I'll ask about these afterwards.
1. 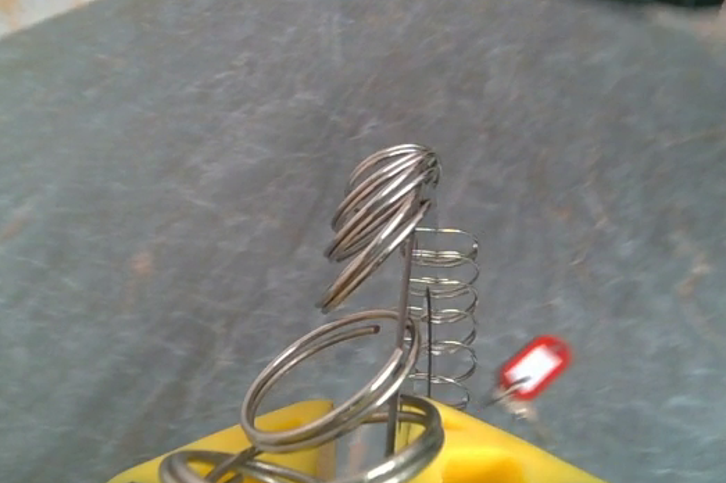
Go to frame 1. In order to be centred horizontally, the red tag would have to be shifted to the left.
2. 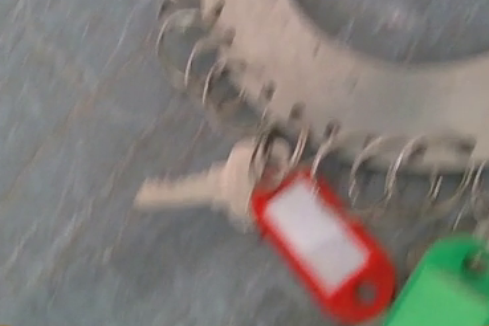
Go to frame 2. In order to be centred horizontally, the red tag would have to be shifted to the left.
